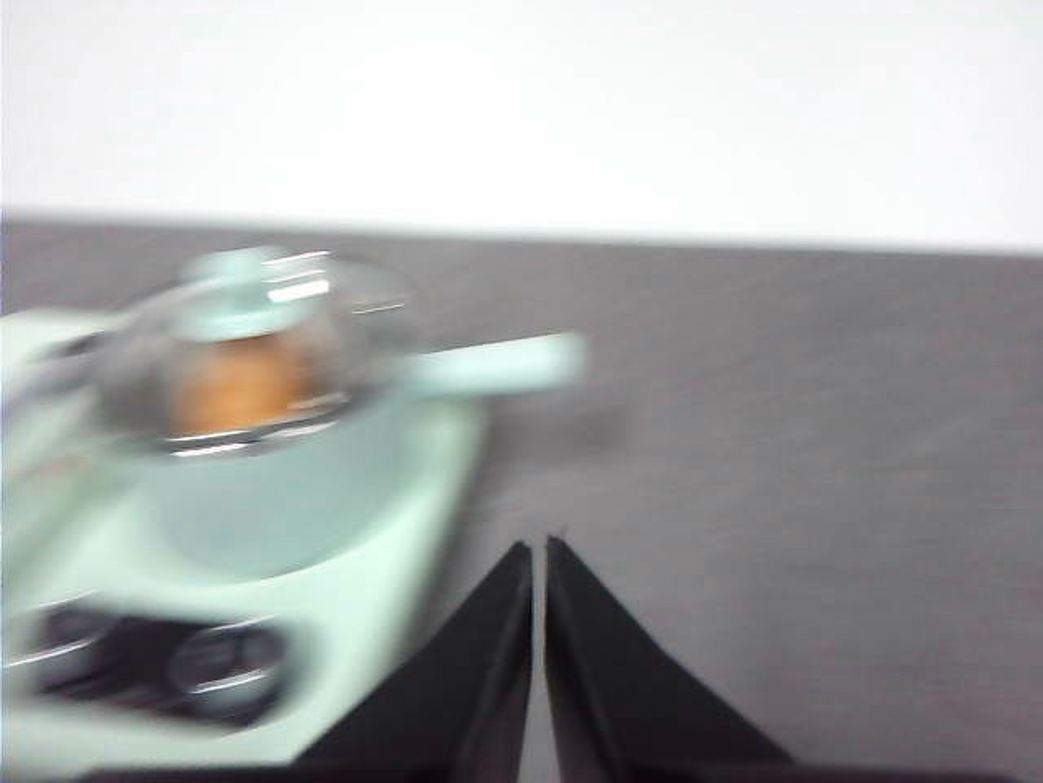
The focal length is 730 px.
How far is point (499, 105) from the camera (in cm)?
69.9
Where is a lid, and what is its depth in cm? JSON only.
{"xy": [269, 341], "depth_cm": 36.4}
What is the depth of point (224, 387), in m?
0.36
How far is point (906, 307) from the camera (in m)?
0.64
